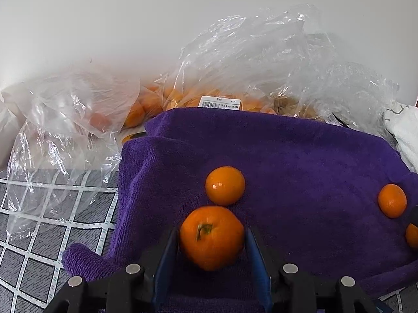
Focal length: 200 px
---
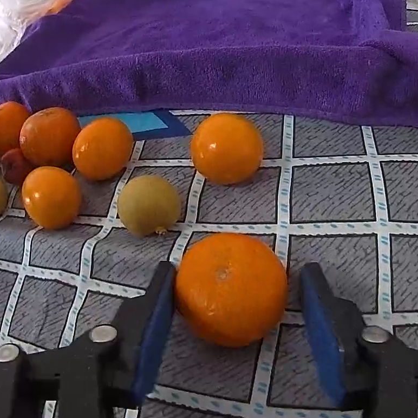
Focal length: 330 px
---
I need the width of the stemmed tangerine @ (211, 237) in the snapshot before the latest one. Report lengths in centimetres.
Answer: Approx. 3.8 cm
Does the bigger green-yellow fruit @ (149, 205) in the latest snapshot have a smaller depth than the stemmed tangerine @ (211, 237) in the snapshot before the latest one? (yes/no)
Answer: No
